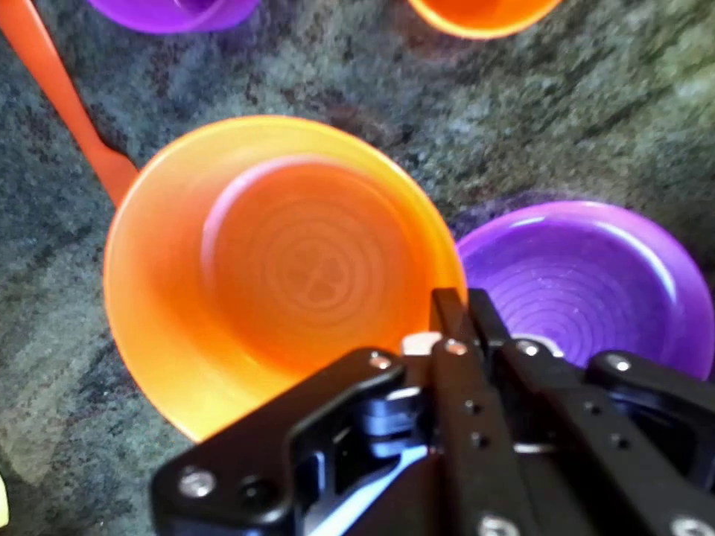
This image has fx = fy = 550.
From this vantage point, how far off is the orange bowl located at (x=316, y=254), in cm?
20.8 centimetres

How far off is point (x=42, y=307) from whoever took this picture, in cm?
35.8 centimetres

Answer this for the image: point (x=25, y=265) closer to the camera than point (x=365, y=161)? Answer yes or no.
no

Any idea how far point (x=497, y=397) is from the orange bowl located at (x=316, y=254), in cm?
11.8 centimetres

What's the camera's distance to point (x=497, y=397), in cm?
10.1 centimetres

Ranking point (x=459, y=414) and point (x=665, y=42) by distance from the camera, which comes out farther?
point (x=665, y=42)

